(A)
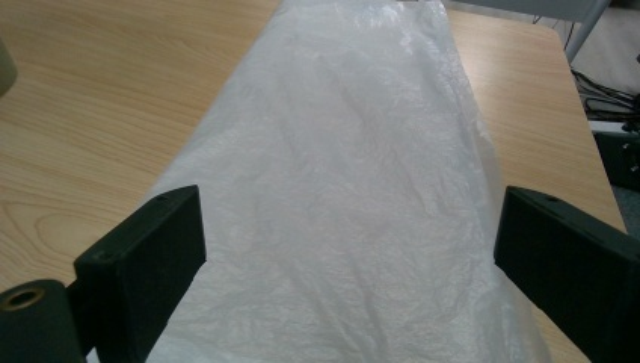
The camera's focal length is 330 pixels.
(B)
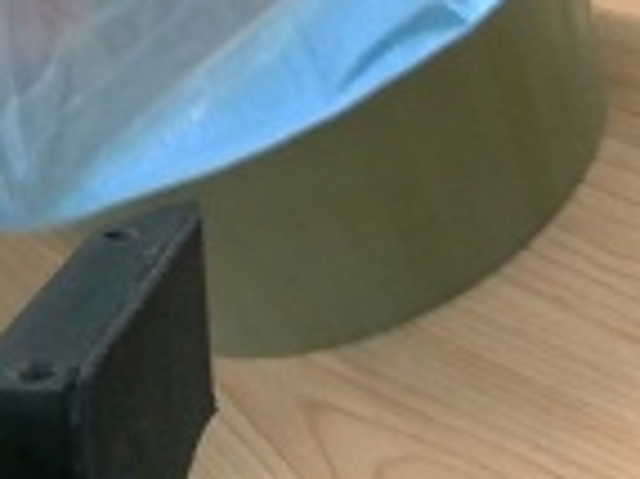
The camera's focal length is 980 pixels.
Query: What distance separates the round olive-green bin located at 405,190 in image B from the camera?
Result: 22.1 cm
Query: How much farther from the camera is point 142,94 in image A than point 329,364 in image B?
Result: 3.9 cm
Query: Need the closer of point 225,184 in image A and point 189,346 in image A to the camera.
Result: point 189,346 in image A
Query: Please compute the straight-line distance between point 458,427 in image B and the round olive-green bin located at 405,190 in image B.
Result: 5.4 cm
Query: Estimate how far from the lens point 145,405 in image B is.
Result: 8.5 cm
